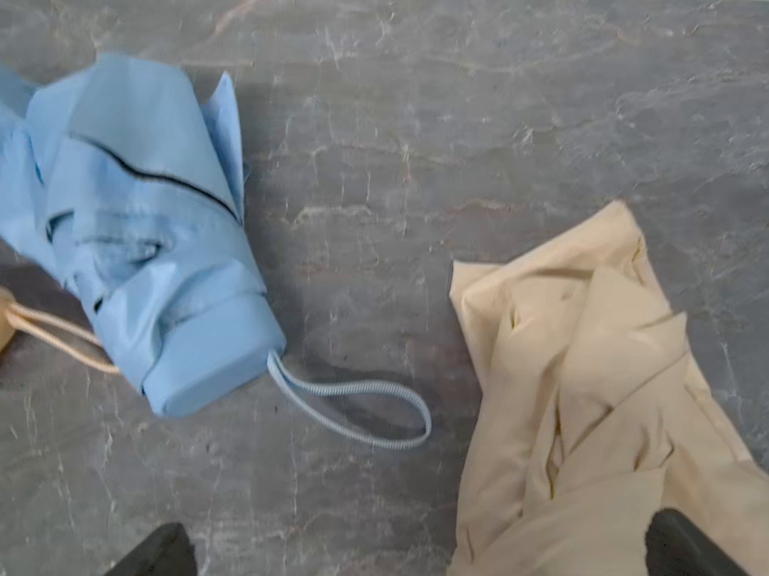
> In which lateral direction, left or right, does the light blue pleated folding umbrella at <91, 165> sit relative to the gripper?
Left.
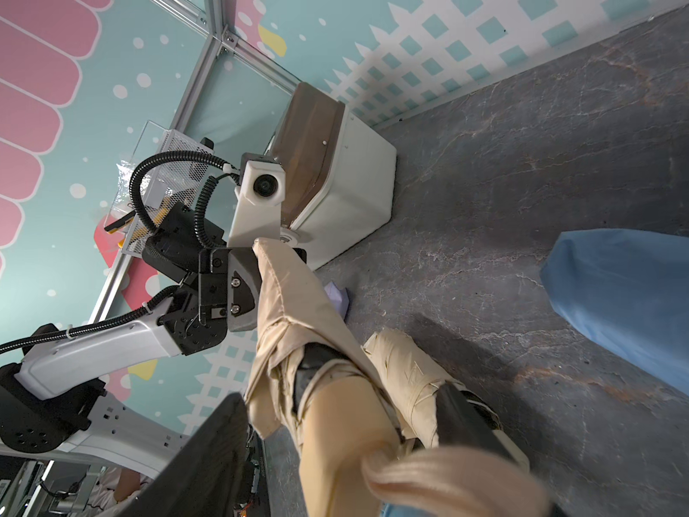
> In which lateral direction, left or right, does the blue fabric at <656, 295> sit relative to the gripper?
Right.
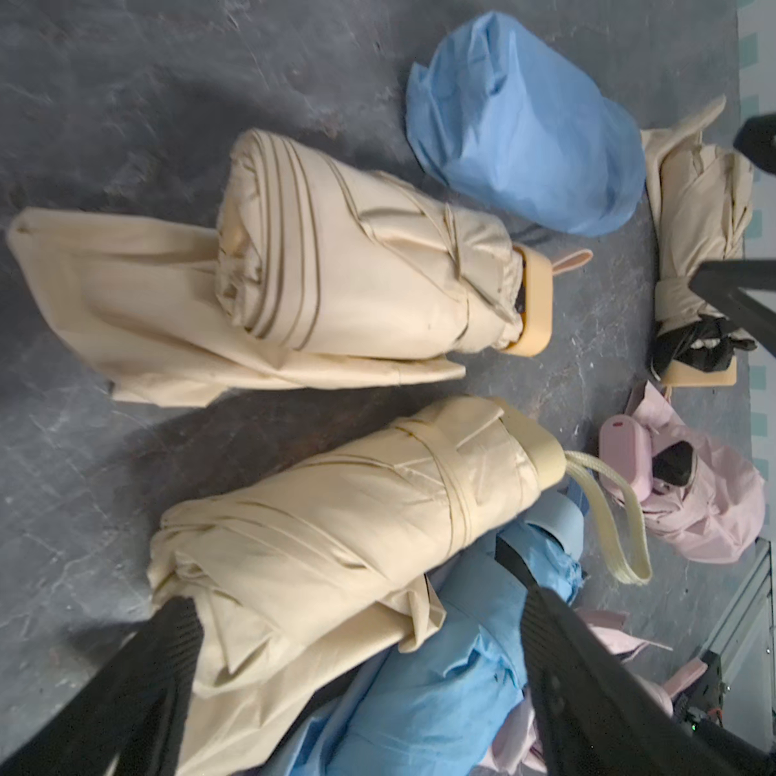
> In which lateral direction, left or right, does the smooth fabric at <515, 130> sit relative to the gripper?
Right.
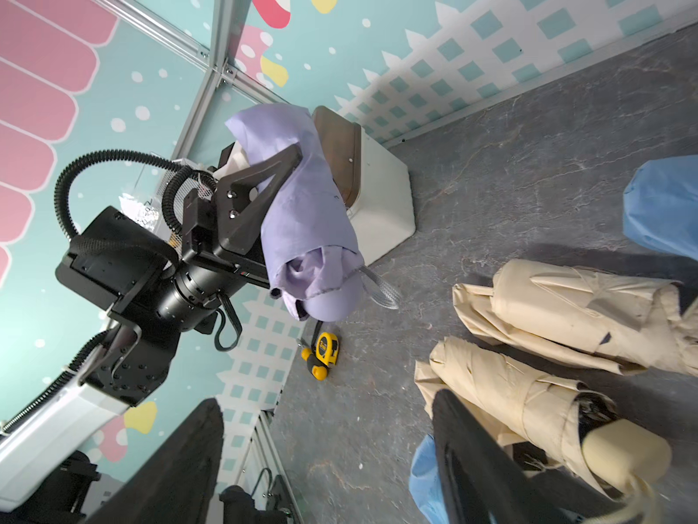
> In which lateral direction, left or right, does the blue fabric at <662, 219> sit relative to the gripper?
Right.
